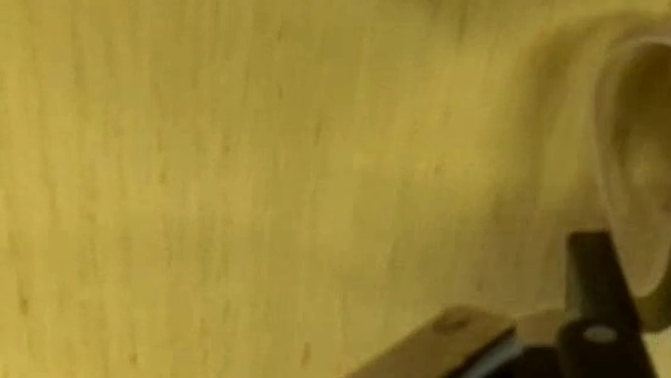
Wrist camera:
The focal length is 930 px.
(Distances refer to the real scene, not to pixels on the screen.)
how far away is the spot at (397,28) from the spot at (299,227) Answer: 5.2cm.
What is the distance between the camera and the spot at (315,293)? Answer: 21.3cm.
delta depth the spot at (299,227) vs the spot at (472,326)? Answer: 7.7cm.
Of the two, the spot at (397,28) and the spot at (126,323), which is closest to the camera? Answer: The spot at (397,28).
